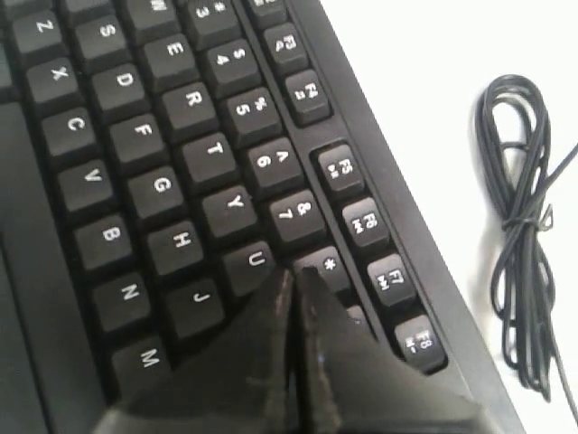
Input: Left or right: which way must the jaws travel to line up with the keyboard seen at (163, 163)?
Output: Left.
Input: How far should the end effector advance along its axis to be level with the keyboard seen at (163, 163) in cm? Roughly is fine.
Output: 4 centimeters.
